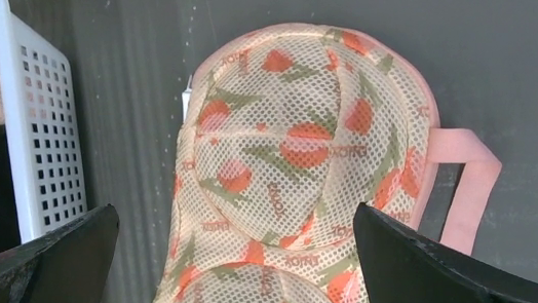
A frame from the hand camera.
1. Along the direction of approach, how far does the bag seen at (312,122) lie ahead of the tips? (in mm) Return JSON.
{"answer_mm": 94}
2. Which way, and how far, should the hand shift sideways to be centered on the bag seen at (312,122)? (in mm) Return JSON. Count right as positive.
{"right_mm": 45}
